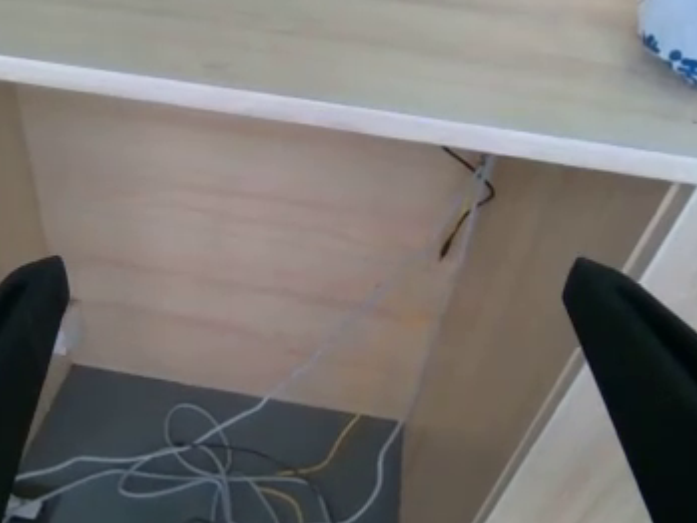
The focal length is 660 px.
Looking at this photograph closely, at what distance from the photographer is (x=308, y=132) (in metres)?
0.942

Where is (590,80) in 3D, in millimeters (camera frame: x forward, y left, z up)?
(515, -177, 133)

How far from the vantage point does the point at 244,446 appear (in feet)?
4.057

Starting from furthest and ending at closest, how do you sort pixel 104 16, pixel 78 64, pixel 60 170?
pixel 60 170, pixel 104 16, pixel 78 64

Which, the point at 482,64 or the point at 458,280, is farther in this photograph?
the point at 458,280

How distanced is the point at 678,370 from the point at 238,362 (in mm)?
1206

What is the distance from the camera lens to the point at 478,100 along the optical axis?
466 millimetres

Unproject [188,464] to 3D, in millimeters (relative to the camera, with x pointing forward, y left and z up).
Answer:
(1197, 305, -387)

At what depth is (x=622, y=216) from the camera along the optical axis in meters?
0.539

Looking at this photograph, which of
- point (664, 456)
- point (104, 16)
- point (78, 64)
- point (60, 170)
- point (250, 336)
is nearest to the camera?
point (664, 456)

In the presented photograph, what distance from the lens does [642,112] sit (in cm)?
48.4

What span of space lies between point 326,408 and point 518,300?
0.669m

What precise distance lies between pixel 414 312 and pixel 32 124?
0.687 meters

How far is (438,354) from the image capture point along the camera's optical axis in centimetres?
110.5

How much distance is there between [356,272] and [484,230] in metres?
0.238

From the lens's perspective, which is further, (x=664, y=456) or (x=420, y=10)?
(x=420, y=10)

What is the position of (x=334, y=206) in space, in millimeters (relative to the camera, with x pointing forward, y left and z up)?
(1021, 24, 83)

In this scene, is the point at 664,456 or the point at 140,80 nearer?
the point at 664,456

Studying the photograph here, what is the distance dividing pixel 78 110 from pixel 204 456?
0.668 meters

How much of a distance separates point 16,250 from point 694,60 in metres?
0.935

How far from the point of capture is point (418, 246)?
1.055 meters

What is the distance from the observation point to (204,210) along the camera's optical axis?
1.040 m

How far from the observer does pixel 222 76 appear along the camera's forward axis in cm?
44.3
